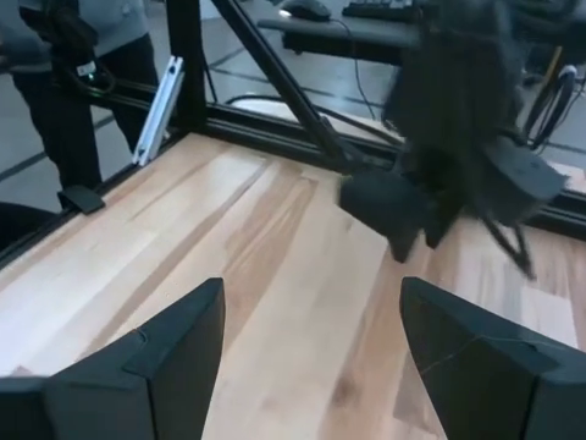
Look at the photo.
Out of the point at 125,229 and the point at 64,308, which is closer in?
That would be the point at 64,308.
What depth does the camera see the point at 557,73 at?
The point at 557,73 sits about 1175mm away.
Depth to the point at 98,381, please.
53mm or so.
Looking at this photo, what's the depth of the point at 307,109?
That's 494mm.
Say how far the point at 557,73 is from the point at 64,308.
The distance is about 1373mm.
